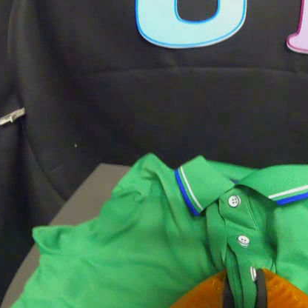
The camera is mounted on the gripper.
Let me check the distance from the spot at (299,61) to the spot at (196,133). Answer in cm.
=> 38.9 cm
Distance of the spot at (68,121) relative to the spot at (254,64) (cm)?
=> 68.1 cm
in the picture how much farther away the spot at (178,130) is than the spot at (290,97)
Answer in cm.
=> 18.7 cm
Between the spot at (290,97) and the spot at (178,130), what's the distance (cm)?
=> 35.2 cm
Depth comparison between the spot at (68,121) and the spot at (65,76): which is farther?
=> the spot at (68,121)
Which sits further from the lens, the spot at (196,133) or the spot at (254,64)?
=> the spot at (196,133)
How far away does the spot at (299,61) sit from the point where this was shot (cm)?
=> 48.8 cm
